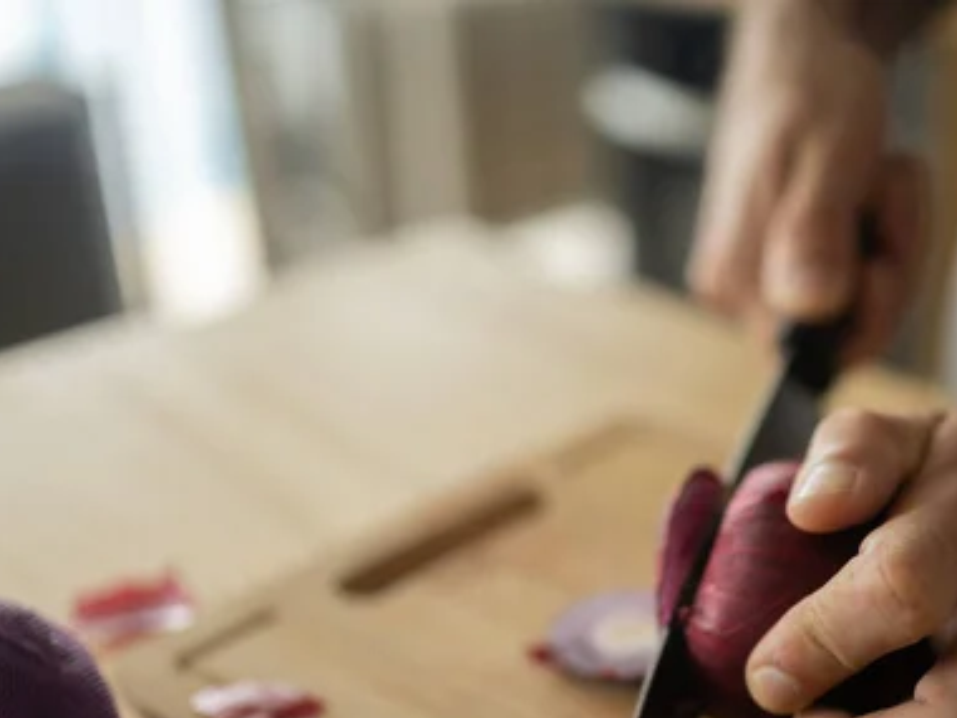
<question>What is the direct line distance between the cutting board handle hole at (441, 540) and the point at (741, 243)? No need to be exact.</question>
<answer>14 cm</answer>
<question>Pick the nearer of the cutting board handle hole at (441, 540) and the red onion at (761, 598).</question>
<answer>The red onion</answer>
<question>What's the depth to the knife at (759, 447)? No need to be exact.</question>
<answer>65 cm</answer>
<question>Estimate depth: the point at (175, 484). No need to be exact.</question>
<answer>77 cm</answer>
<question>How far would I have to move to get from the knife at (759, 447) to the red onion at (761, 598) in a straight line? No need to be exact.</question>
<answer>8 cm</answer>
